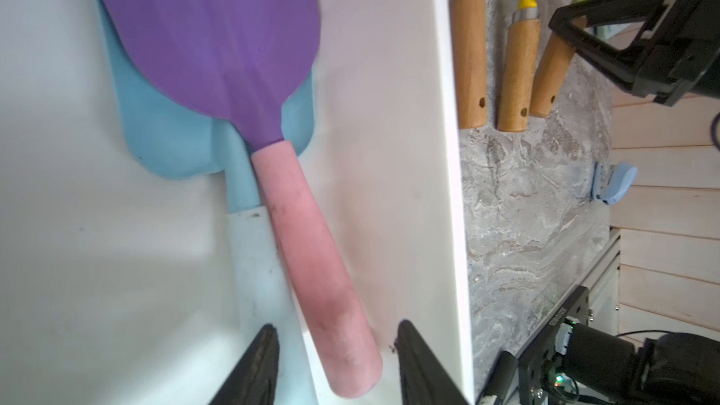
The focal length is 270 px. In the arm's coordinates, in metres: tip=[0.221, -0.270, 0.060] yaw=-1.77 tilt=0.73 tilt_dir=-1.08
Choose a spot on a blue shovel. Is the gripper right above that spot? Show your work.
Blue shovel: pixel (158, 134)
Where the gripper would land: (338, 334)
Gap right in the image ≈ -0.050 m
Gap up in the image ≈ 0.066 m
Image right, in the arm's axes = (cos(yaw), sin(yaw)) = (cos(-1.77), sin(-1.77)) = (-0.198, -0.980)
Image up, in the arm's axes = (-sin(yaw), cos(yaw)) = (0.980, -0.198)
Move = gap right × image right + gap up × image up = -0.050 × (-0.198, -0.980) + 0.066 × (0.980, -0.198) = (0.075, 0.036) m
Goal = tip + move = (0.221, -0.270) + (0.075, 0.036) = (0.296, -0.234) m
Distance to move = √(0.075² + 0.036²) = 0.083 m
Lined up (within 0.02 m)? 0.083 ≥ 0.02, so no
